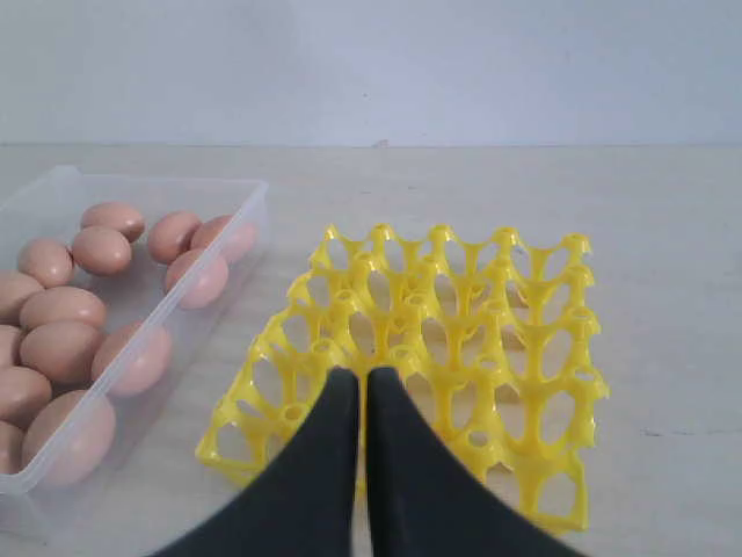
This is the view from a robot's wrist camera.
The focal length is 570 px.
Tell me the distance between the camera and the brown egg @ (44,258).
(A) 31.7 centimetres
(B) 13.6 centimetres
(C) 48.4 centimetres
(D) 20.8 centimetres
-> C
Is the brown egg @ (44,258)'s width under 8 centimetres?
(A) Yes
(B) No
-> A
